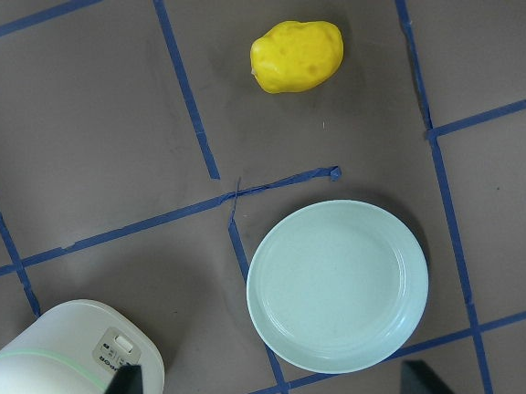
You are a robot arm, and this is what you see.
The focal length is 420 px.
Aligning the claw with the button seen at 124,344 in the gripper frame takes 12 centimeters to the left and 9 centimeters down.
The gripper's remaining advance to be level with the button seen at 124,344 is 24 centimeters.
